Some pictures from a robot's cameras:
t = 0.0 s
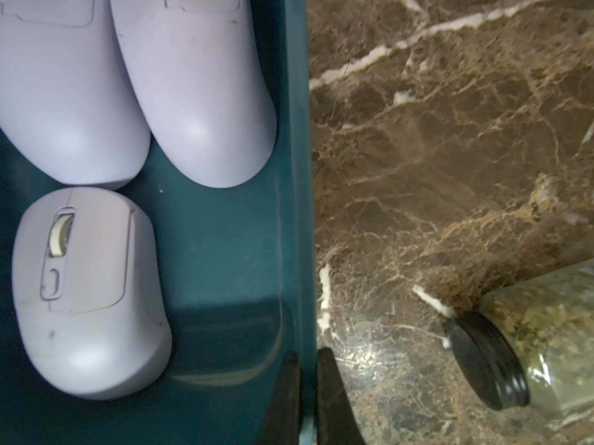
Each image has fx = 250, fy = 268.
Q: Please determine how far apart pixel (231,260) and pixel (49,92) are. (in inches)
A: 4.0 inches
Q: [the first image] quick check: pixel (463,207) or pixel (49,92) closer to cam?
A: pixel (49,92)
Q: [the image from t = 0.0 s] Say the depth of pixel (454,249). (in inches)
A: 5.7 inches
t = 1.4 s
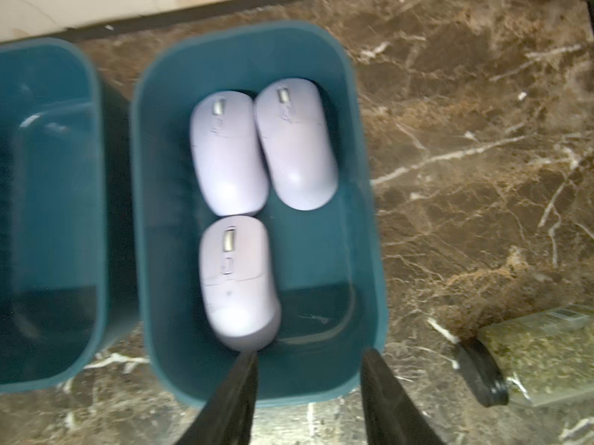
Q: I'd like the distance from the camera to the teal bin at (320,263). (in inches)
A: 8.9 inches
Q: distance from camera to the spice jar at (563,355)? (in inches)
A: 6.5 inches
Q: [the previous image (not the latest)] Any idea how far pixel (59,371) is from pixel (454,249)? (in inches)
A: 8.1 inches
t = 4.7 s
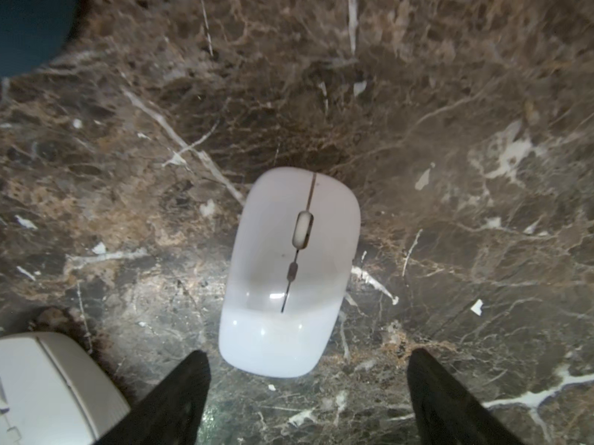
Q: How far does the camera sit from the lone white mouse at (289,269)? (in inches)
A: 4.4 inches
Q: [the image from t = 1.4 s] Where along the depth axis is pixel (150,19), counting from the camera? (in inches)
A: 11.3 inches
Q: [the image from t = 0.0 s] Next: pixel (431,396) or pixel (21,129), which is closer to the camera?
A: pixel (21,129)
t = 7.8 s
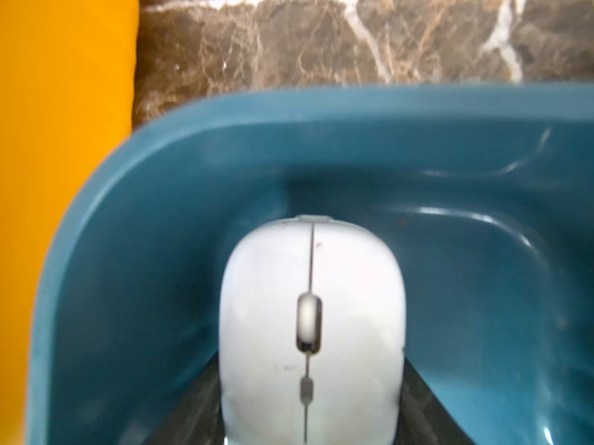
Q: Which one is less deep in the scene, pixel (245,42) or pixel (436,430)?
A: pixel (436,430)
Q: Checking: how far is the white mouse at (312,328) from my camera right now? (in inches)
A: 2.7 inches
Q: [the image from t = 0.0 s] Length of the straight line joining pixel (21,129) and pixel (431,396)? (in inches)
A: 9.9 inches
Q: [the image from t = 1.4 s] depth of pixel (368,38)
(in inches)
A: 9.5 inches
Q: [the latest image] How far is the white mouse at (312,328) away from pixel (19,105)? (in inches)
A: 4.0 inches
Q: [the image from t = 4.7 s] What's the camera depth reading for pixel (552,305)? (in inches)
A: 5.8 inches
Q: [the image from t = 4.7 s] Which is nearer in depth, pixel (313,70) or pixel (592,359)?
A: pixel (313,70)
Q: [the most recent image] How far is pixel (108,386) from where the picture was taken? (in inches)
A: 2.7 inches
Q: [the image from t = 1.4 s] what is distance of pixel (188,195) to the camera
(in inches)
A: 9.1 inches
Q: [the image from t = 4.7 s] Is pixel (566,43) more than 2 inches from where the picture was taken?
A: yes
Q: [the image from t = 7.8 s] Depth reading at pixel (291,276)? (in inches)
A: 2.7 inches
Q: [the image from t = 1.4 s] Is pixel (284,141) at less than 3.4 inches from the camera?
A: no
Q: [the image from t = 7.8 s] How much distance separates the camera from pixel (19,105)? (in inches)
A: 2.9 inches
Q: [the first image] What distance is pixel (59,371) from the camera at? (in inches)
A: 4.6 inches
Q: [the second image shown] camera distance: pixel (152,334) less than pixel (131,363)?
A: yes
